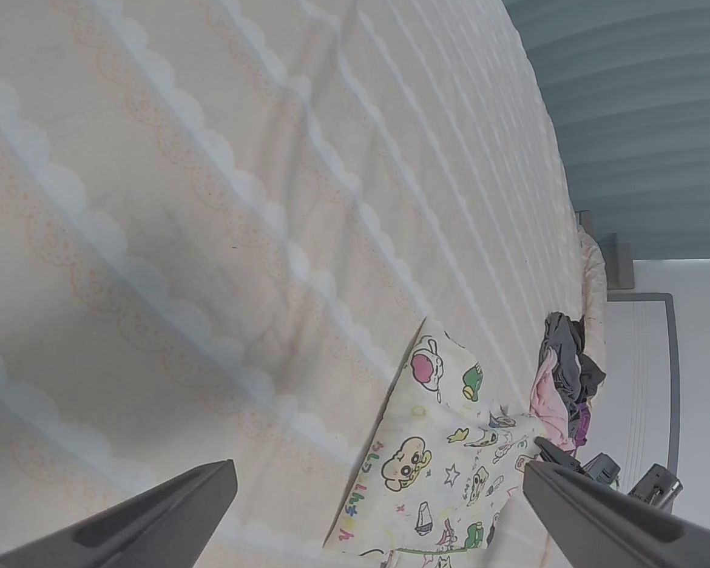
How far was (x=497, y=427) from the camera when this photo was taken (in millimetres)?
337

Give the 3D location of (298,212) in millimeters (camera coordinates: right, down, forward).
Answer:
(-36, -46, 200)

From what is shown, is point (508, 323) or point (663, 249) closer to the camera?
point (508, 323)

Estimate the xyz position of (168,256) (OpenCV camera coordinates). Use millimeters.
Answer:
(-91, -15, 143)

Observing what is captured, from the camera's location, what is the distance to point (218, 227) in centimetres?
16.3

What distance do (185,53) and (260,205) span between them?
0.101m

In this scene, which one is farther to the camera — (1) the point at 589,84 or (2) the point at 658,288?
(2) the point at 658,288

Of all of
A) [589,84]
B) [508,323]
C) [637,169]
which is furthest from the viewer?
[637,169]

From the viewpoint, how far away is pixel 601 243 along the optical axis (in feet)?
5.124

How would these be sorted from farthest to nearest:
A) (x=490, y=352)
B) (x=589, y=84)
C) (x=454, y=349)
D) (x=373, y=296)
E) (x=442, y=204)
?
1. (x=589, y=84)
2. (x=490, y=352)
3. (x=442, y=204)
4. (x=454, y=349)
5. (x=373, y=296)

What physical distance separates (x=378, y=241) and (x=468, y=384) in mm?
163

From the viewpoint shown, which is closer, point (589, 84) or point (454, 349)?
point (454, 349)

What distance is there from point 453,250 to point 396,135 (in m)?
0.138

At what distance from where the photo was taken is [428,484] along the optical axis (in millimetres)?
226

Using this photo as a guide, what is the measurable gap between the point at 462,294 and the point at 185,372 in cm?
29.8

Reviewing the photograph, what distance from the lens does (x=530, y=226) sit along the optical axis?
1.954 ft

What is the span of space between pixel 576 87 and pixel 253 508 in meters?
1.649

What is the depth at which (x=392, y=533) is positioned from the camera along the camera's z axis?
19.1 centimetres

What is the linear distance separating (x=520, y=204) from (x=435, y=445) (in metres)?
0.504

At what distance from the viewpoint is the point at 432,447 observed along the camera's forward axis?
23.0cm

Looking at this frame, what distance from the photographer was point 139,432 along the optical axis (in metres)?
0.122

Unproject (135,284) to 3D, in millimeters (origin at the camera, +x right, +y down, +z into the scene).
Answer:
(-102, -2, 131)

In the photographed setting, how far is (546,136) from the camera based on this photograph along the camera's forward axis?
0.862 meters
